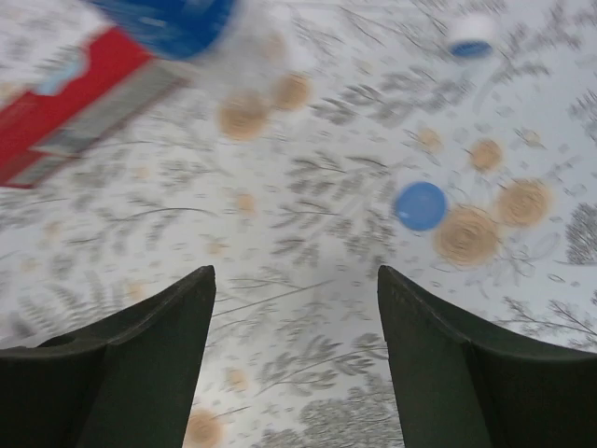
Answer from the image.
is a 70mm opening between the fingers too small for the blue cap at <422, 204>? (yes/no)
No

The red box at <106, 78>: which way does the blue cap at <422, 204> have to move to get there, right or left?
Left

